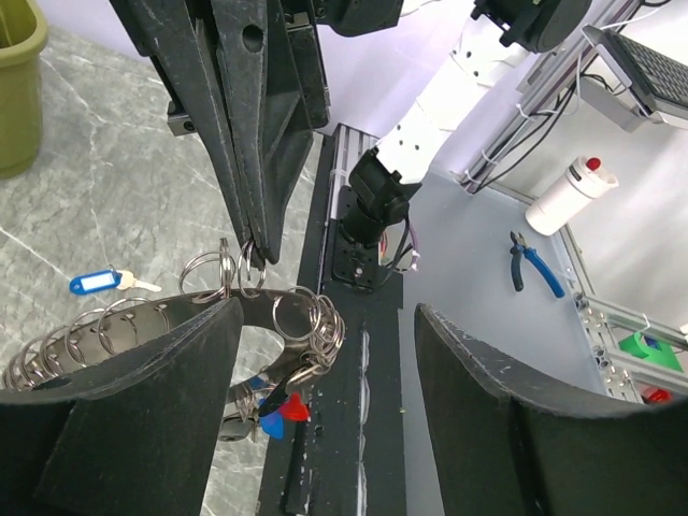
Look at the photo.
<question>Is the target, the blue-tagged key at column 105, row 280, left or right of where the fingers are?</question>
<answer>left</answer>
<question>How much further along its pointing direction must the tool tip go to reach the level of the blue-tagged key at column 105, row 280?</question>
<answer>19 centimetres</answer>
